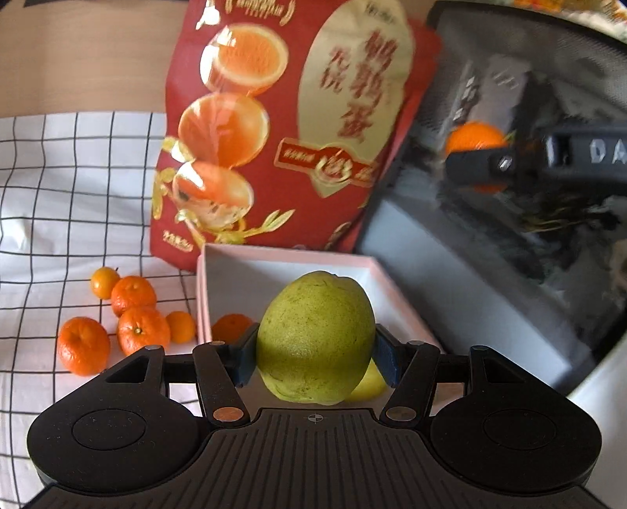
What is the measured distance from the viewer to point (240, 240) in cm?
29.7

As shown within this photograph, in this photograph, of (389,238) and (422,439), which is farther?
(389,238)

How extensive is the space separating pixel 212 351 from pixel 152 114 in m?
0.306

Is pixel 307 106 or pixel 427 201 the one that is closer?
pixel 307 106

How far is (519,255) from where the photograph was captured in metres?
0.313

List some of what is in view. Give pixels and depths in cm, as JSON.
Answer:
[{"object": "checked cloth", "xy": [70, 204], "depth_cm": 23.9}, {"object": "tall red snack bag", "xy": [290, 129], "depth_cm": 25.4}, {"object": "small mandarin", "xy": [231, 325], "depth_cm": 23.5}, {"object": "dark glossy appliance", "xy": [509, 243], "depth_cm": 30.9}, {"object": "yellow-green fruit", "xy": [368, 385], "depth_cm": 21.4}, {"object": "pink box", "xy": [385, 291], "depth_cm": 32.1}]

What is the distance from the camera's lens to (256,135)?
249 millimetres

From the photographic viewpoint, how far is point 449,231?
349mm

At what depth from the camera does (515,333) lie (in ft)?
0.747

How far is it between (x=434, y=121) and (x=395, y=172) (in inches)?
3.87

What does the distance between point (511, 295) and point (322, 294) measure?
24.4cm

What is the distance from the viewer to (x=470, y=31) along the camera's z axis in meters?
0.230

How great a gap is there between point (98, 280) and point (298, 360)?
236 mm

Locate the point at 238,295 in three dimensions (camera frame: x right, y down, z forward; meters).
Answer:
(-0.079, 0.040, 0.297)

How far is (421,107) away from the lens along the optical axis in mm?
343

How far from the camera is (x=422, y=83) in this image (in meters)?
0.277

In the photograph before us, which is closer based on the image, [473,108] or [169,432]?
[169,432]

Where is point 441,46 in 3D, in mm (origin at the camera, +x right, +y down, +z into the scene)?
(154, -255, 259)
